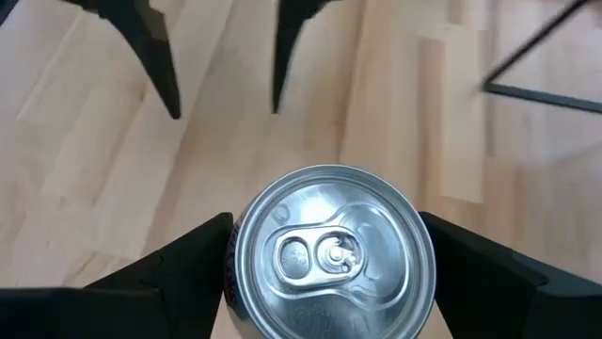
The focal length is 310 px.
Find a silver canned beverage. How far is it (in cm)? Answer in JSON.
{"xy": [331, 258], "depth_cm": 8.3}
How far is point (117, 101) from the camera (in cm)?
26.7
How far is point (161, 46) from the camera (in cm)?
19.2
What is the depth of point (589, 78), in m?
0.334
